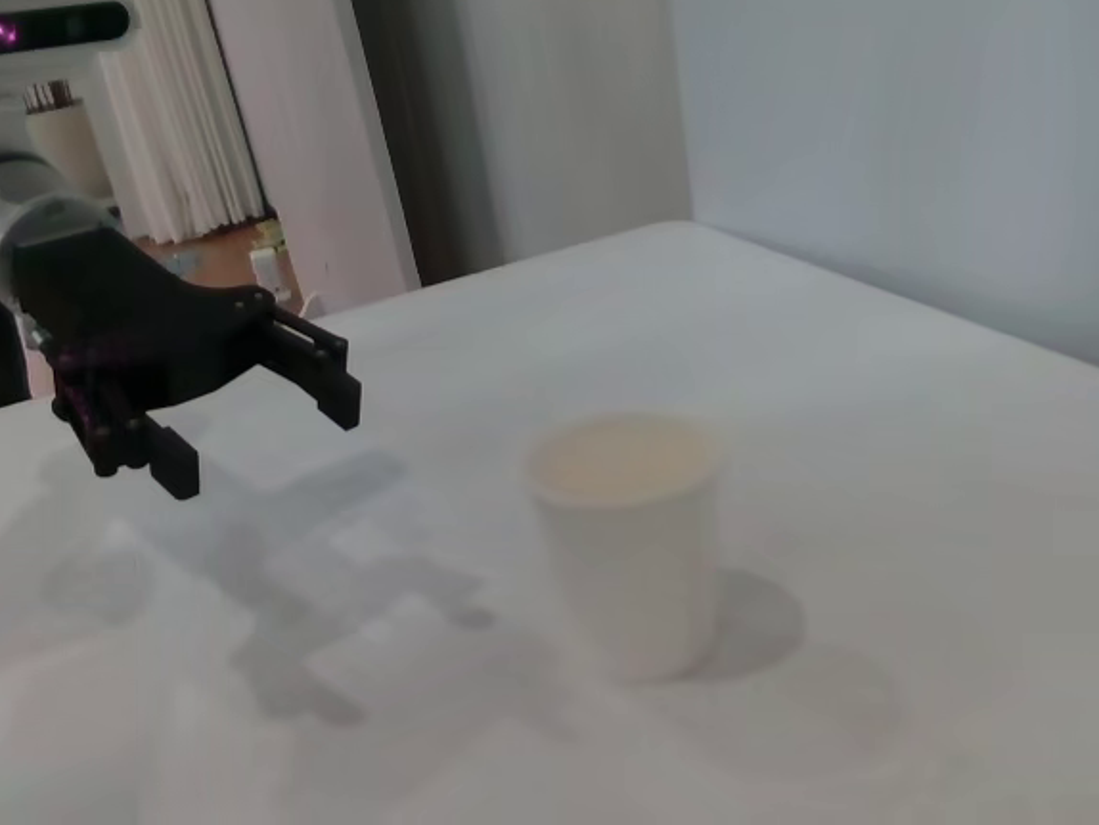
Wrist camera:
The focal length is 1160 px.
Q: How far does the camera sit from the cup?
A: Roughly 0.393 m from the viewpoint.
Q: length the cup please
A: 0.098 m, roughly.
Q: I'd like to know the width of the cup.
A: It's about 0.059 m across.
